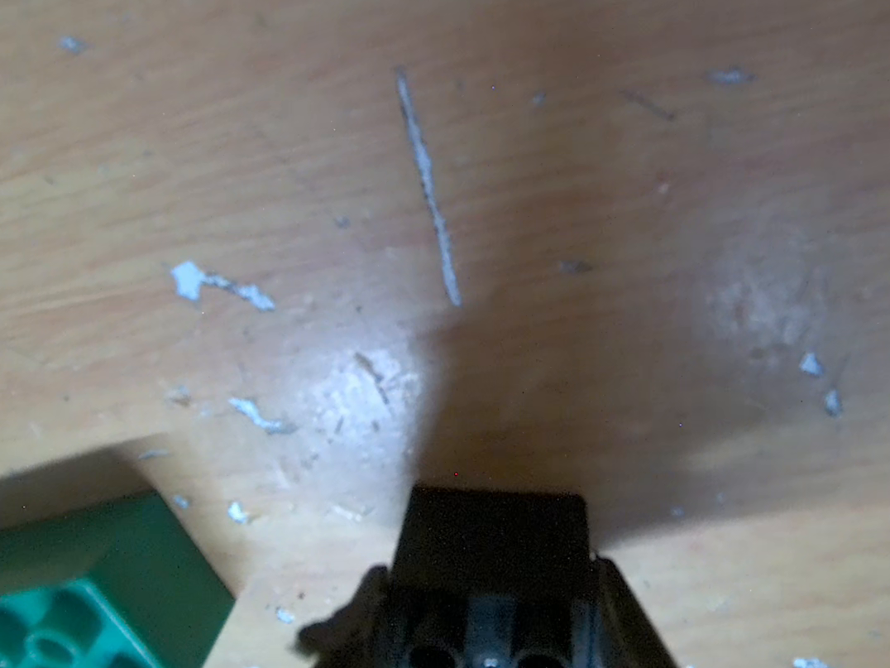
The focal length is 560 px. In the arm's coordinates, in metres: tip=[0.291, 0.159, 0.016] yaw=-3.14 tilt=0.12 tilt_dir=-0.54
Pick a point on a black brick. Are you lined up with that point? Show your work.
Black brick: pixel (490, 539)
Where the gripper would land: (484, 544)
Offset right in the image ≈ 0.002 m
Offset up in the image ≈ 0.013 m
Image right, in the arm's axes = (cos(yaw), sin(yaw)) = (cos(-3.14), sin(-3.14)) = (-1.000, -0.002)
Image up, in the arm's axes = (-sin(yaw), cos(yaw)) = (0.002, -1.000)
Move = offset right × image right + offset up × image up = 0.002 × (-1.000, -0.002) + 0.013 × (0.002, -1.000) = (-0.002, -0.013) m
Goal = tip + move = (0.291, 0.159) + (-0.002, -0.013) = (0.289, 0.146) m
Length of the move = √((-0.002)² + (-0.013)²) = 0.013 m
Lined up (within 0.02 m)? 0.013 < 0.02, so yes
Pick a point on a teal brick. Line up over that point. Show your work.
Teal brick: pixel (51, 609)
Where the gripper would land: (484, 544)
Offset right in the image ≈ -0.071 m
Offset up in the image ≈ -0.001 m
Image right, in the arm's axes = (cos(yaw), sin(yaw)) = (cos(-3.14), sin(-3.14)) = (-1.000, -0.002)
Image up, in the arm's axes = (-sin(yaw), cos(yaw)) = (0.002, -1.000)
Move = offset right × image right + offset up × image up = -0.071 × (-1.000, -0.002) + (-0.001) × (0.002, -1.000) = (0.071, 0.001) m
Goal = tip + move = (0.291, 0.159) + (0.071, 0.001) = (0.362, 0.160) m
Length of the move = √(0.071² + 0.001²) = 0.071 m
Lined up already (within 0.02 m)? 0.071 ≥ 0.02, so no
